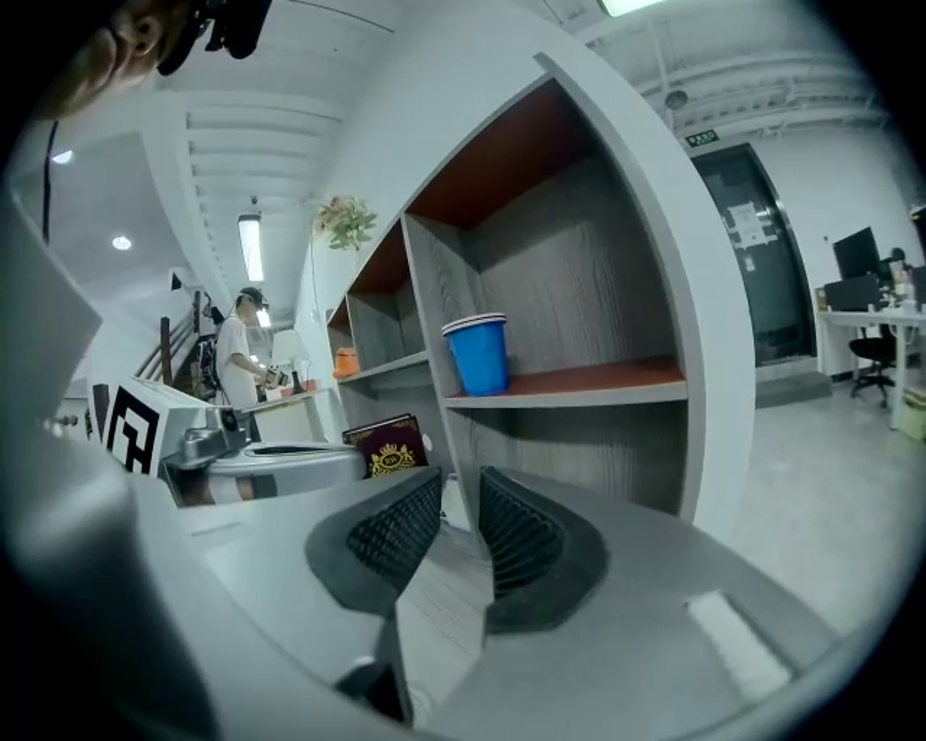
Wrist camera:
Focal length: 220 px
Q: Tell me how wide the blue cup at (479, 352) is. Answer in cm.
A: About 5.9 cm.
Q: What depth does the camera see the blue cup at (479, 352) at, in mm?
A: I'd estimate 227 mm.
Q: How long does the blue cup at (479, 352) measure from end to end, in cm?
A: Probably 8.8 cm.
